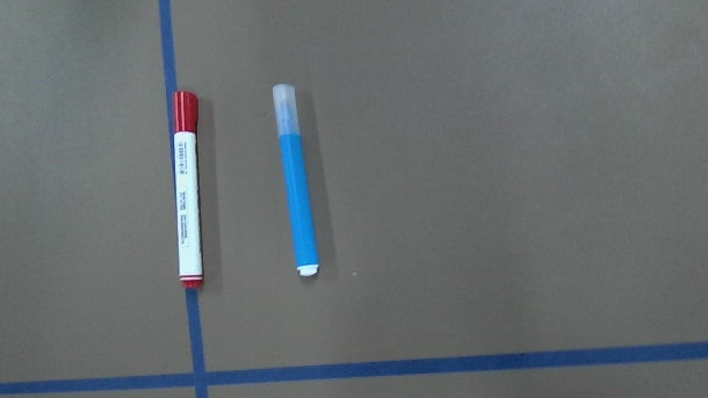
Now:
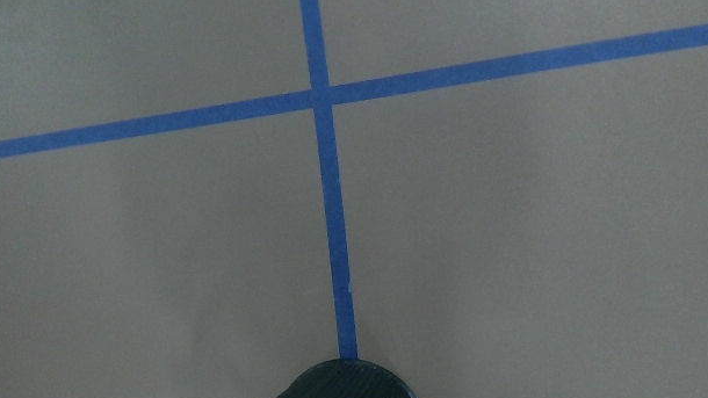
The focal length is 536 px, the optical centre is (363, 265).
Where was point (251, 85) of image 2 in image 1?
[153, 366]
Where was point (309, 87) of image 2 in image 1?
[192, 371]
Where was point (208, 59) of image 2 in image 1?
[126, 345]
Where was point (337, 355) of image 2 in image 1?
out of view
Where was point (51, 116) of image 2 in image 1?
[25, 372]
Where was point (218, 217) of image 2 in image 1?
out of view
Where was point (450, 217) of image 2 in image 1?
out of view
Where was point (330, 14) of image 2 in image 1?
[205, 322]
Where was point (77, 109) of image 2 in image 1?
[41, 369]
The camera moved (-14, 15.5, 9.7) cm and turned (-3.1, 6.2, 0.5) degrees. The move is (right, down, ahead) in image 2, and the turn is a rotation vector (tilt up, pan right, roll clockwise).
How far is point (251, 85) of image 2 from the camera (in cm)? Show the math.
Same point in image 1: (153, 366)
Lens distortion: small
Without the rotation = (153, 366) rotated by (3.1, -6.2, -0.5) degrees = (86, 343)
Parallax in y = 343 - 85 = 258 px
Pixels from centre = 343 - 265 = 78 px
Depth = (focal length * move down - pixels from centre * move ahead) / parallax = (536 * 15.5 - 78 * 9.7) / 258 = (8308 - 756.6) / 258 = 7551.4 / 258 = 29.3 cm
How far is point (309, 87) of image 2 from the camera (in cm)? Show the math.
Same point in image 1: (192, 371)
Lens distortion: small
Without the rotation = (192, 371) rotated by (3.1, -6.2, -0.5) degrees = (128, 347)
Parallax in y = 347 - 87 = 260 px
Pixels from centre = 347 - 265 = 82 px
Depth = (focal length * move down - pixels from centre * move ahead) / parallax = (536 * 15.5 - 82 * 9.7) / 260 = (8308 - 795.4) / 260 = 7512.6 / 260 = 28.9 cm
